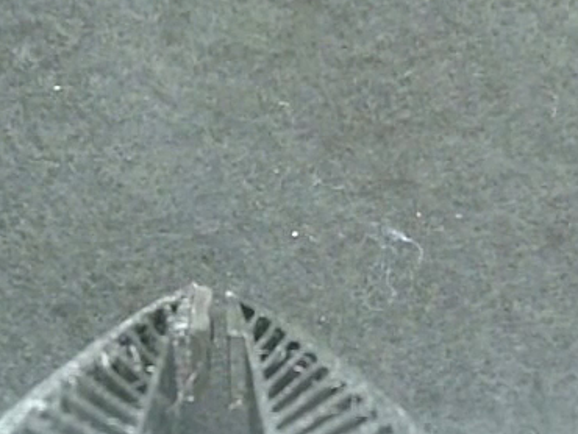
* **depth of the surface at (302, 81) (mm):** 162
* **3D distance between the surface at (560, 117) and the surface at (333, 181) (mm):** 53
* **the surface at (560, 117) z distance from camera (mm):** 165
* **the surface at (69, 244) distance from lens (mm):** 154
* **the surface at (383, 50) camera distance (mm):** 164
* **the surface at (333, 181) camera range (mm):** 160
